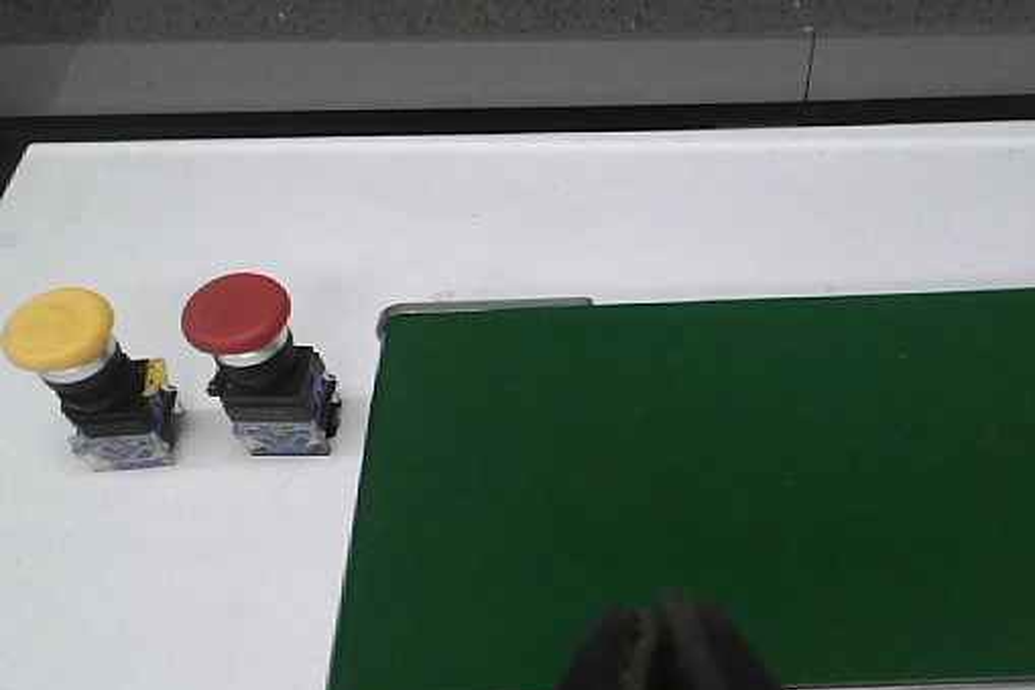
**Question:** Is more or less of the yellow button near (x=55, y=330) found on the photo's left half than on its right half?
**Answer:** More.

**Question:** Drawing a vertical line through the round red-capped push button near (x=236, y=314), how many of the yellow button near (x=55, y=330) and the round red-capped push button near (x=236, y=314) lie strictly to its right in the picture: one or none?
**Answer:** None.

